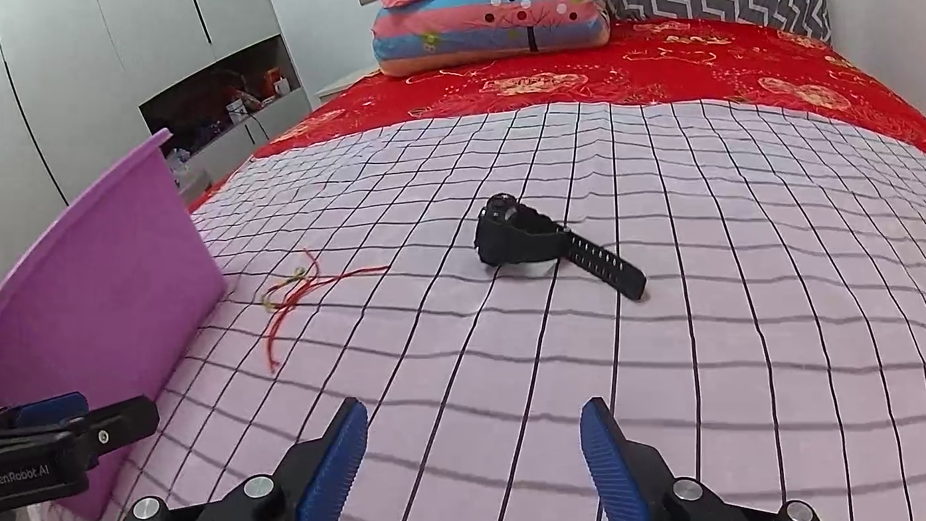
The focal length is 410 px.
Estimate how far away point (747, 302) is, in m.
0.229
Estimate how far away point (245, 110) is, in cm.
182.2
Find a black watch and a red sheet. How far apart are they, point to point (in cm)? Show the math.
Black watch: at (513, 232), depth ≈ 28.3 cm
Red sheet: at (657, 61), depth ≈ 73.4 cm
Difference in the image plane ≈ 64.6 cm
Depth difference = 73.4 − 28.3 = 45.1 cm
Total distance = √(difference in the image plane² + depth difference²) = √(64.6² + 45.1²) = 78.8 cm
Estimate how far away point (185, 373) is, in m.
0.305
